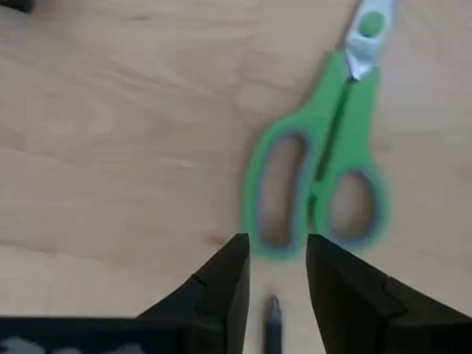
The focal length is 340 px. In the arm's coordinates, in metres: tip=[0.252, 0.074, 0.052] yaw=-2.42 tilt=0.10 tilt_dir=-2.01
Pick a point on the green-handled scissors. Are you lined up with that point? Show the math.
Green-handled scissors: pixel (331, 123)
Spot straight below the gripper: (255, 190)
Gap right in the picture: about 0.036 m
Gap up in the picture: about 0.032 m
Picture right, in the arm's axes = (cos(yaw), sin(yaw)) = (cos(-2.42), sin(-2.42)) = (-0.751, -0.661)
Picture up, in the arm's axes = (-sin(yaw), cos(yaw)) = (0.661, -0.751)
Move = gap right * picture right + gap up * picture up = 0.036 * (-0.751, -0.661) + 0.032 * (0.661, -0.751) = (-0.006, -0.048) m
Goal = tip + move = (0.252, 0.074) + (-0.006, -0.048) = (0.246, 0.026) m
Length of the move = sqrt((-0.006)^2 + (-0.048)^2) = 0.048 m
Lined up (within 0.02 m)? 0.048 >= 0.02, so no
